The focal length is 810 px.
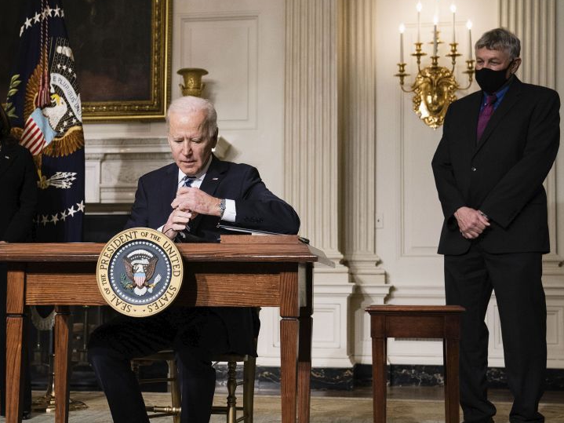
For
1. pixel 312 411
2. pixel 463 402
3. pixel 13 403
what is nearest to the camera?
pixel 13 403

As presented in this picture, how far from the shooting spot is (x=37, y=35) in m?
4.88

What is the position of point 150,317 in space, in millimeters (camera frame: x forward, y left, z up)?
(2692, 443, -356)

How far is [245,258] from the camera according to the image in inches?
86.1

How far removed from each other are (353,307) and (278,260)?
3753 mm

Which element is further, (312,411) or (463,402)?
(312,411)

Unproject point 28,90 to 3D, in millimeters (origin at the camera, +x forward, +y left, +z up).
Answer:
(4786, 1511, 721)

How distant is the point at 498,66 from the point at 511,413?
5.03 feet

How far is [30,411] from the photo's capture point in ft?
13.8

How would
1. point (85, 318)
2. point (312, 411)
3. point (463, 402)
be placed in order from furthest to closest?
point (85, 318) > point (312, 411) > point (463, 402)

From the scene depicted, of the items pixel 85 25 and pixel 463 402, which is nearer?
pixel 463 402

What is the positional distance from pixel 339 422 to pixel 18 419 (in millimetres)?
2096

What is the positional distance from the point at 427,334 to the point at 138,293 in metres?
0.86

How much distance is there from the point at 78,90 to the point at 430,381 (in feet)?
10.3

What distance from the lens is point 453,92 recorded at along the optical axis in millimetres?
5906

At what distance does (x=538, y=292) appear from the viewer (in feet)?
11.7

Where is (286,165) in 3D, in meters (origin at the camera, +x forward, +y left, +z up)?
(5.89, -0.03, 0.34)

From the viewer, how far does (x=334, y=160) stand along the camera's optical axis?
229 inches

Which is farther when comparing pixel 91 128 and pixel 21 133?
pixel 91 128

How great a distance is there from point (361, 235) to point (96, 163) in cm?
199

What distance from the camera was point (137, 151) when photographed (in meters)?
5.66

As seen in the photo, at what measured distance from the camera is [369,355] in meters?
5.79

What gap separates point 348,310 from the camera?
5.78 meters
